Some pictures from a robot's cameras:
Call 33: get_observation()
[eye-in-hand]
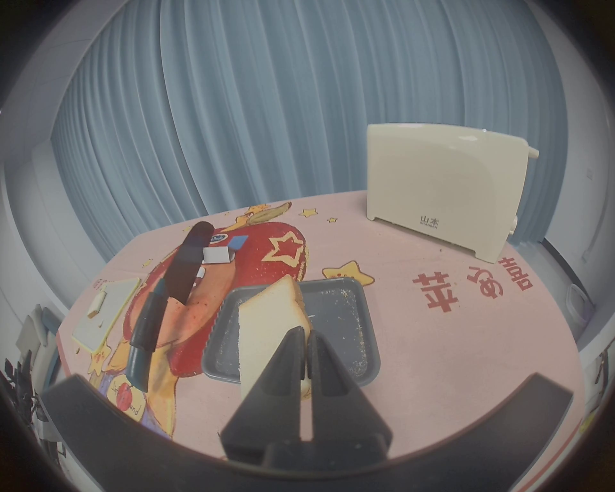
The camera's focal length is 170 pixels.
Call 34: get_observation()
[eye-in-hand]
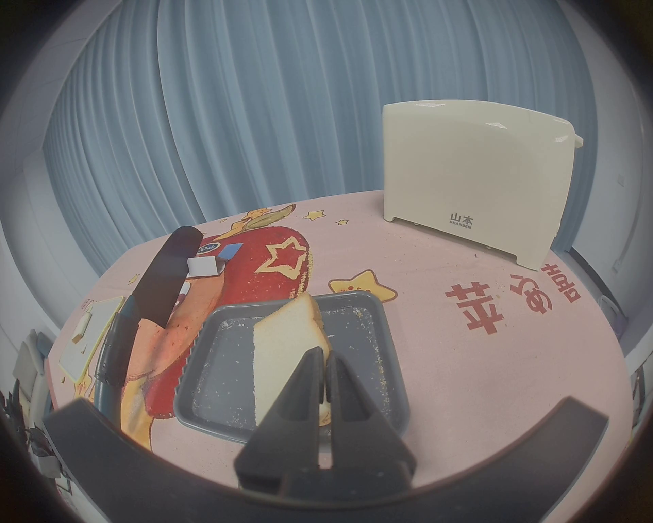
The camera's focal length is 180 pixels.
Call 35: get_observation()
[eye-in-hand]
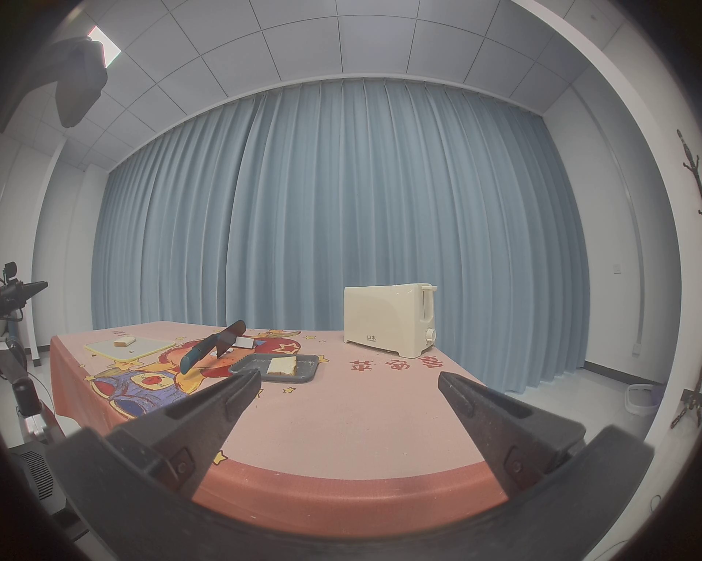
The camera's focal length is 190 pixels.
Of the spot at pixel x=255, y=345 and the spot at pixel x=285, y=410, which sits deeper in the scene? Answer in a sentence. Seen from the camera, of the spot at pixel x=255, y=345 and the spot at pixel x=285, y=410 the further one is the spot at pixel x=255, y=345.
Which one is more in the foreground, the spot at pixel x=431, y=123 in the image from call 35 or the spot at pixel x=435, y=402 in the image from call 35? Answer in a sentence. Weighing the spot at pixel x=431, y=123 in the image from call 35 against the spot at pixel x=435, y=402 in the image from call 35 for camera distance, the nearer is the spot at pixel x=435, y=402 in the image from call 35.
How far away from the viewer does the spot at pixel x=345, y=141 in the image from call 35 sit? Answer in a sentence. The distance between the camera and the spot at pixel x=345, y=141 in the image from call 35 comes out to 125.2 cm.
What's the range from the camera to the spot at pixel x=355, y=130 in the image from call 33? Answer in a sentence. The photo places the spot at pixel x=355, y=130 in the image from call 33 at a depth of 70.9 cm.
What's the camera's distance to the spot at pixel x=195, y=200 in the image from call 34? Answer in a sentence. Relative to the camera, the spot at pixel x=195, y=200 in the image from call 34 sits at a depth of 88.6 cm.
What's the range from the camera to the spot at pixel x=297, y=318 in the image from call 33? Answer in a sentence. The distance from the camera to the spot at pixel x=297, y=318 in the image from call 33 is 9.3 cm.
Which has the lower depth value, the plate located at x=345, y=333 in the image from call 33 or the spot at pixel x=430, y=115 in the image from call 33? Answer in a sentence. The nearer to the camera, of the plate located at x=345, y=333 in the image from call 33 and the spot at pixel x=430, y=115 in the image from call 33, is the plate located at x=345, y=333 in the image from call 33.
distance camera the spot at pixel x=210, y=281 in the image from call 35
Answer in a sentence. Seen from the camera, the spot at pixel x=210, y=281 in the image from call 35 lies at a depth of 123.5 cm.
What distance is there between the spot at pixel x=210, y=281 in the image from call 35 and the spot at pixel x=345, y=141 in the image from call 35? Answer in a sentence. Going straight from the spot at pixel x=210, y=281 in the image from call 35 to the spot at pixel x=345, y=141 in the image from call 35 covers 145.8 cm.
